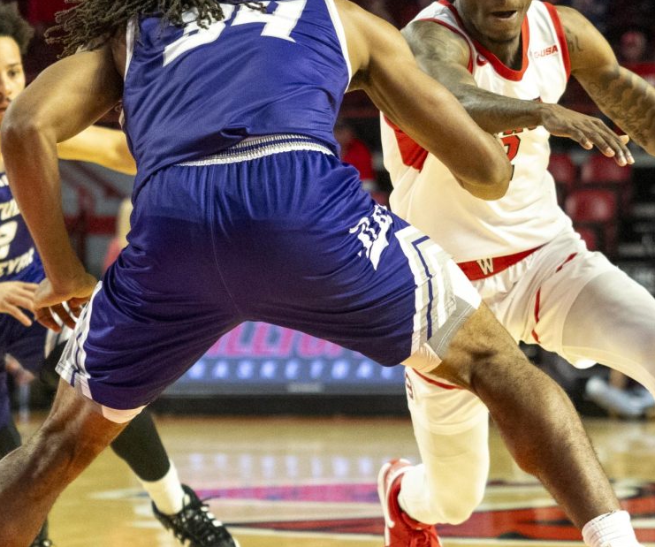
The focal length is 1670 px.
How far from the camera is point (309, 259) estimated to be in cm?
337

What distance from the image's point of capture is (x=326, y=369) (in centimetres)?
1447

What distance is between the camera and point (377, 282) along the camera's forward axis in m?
3.43

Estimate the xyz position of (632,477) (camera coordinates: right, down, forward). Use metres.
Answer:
(1.65, 1.11, 9.01)

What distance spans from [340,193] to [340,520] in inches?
167

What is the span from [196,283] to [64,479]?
1.95 ft

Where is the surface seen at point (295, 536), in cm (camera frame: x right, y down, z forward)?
(-13, 111, 700)

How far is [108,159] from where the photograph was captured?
5.50 metres

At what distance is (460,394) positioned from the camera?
4728 mm

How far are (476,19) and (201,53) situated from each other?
1394 mm

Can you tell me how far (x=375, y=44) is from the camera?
11.9 ft

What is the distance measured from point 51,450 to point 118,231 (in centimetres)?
1199

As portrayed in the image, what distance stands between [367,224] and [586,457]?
26.6 inches

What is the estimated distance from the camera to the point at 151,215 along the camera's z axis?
346cm

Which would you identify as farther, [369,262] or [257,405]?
[257,405]

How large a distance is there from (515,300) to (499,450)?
6.81m

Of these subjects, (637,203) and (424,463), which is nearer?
(424,463)

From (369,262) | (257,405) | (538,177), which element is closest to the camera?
(369,262)

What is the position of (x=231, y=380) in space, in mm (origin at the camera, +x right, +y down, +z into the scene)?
(-851, 944, 14719)

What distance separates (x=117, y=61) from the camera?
3.68 meters

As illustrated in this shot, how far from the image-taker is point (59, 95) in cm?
355

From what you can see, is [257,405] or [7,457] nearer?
[7,457]

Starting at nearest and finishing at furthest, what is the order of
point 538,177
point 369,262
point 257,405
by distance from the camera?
1. point 369,262
2. point 538,177
3. point 257,405
